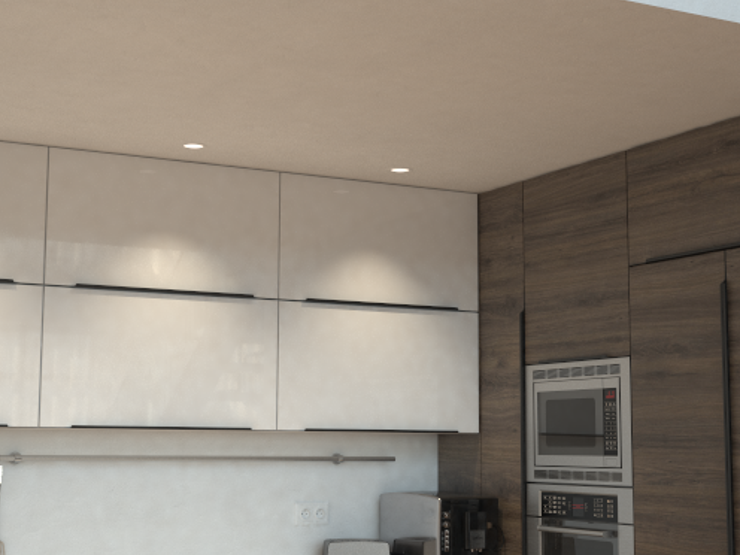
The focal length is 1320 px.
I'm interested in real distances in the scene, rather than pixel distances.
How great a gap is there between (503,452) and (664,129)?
1447mm

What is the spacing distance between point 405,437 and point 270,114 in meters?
1.81

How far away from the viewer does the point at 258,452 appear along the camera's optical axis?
504 cm

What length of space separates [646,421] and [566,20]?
1642 millimetres

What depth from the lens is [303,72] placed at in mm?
3570

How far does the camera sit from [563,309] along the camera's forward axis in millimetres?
4726

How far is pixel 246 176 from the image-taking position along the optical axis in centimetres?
479

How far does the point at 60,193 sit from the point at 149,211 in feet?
1.05

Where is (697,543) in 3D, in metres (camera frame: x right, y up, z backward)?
(1.00, -0.81, -4.06)

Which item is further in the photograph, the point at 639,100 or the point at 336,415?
the point at 336,415

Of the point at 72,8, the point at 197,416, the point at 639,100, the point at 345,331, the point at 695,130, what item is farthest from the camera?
the point at 345,331

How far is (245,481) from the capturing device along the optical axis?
500 centimetres

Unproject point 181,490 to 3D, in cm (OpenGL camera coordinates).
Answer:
(-70, -79, -487)

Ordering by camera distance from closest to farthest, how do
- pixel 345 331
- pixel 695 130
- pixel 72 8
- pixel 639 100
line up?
pixel 72 8 → pixel 639 100 → pixel 695 130 → pixel 345 331

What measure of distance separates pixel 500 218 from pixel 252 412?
4.05ft

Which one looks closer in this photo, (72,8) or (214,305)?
(72,8)

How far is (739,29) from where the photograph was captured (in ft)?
10.5

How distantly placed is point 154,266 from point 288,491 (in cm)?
109

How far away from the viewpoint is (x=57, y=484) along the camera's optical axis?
15.3 feet

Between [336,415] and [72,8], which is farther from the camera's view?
[336,415]

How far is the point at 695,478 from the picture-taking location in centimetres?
408

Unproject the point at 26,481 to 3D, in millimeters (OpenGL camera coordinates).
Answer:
(-1204, -713, -4604)

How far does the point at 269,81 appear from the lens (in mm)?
3656
